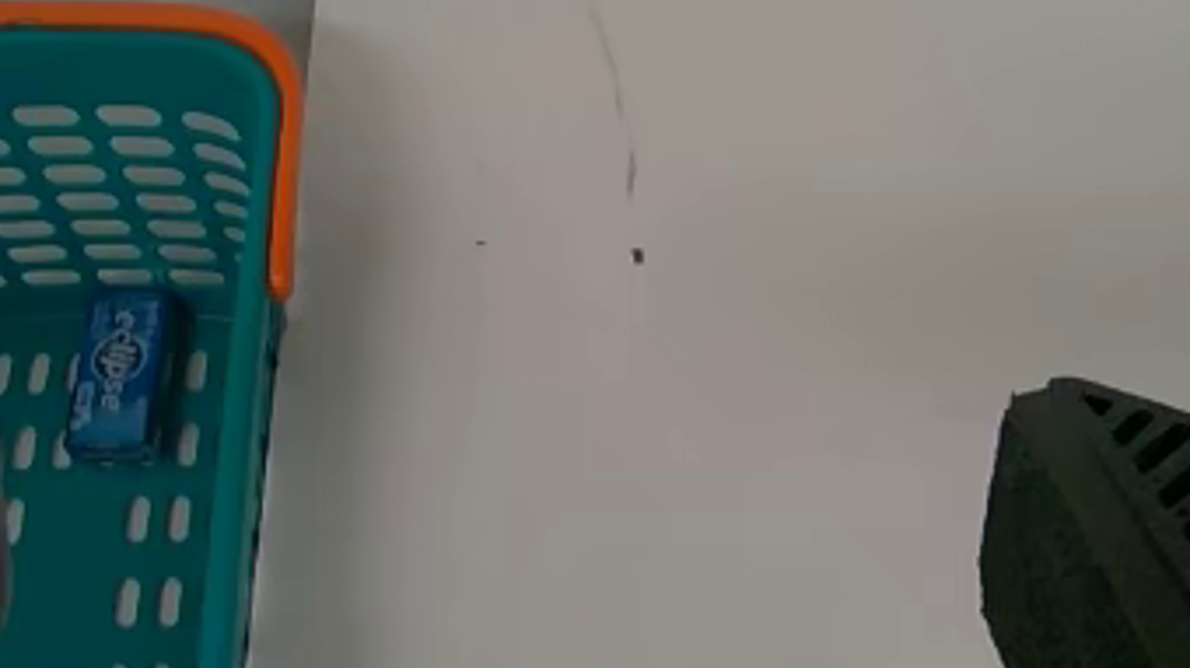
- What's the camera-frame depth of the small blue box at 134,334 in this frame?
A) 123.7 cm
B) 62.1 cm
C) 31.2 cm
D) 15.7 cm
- B
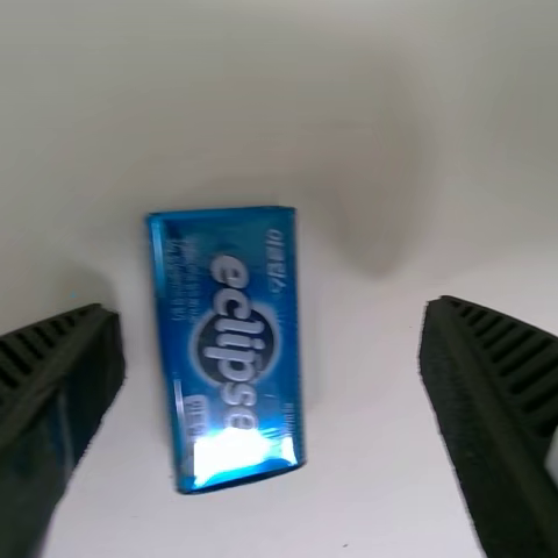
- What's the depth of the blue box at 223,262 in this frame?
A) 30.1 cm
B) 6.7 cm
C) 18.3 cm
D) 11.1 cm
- D
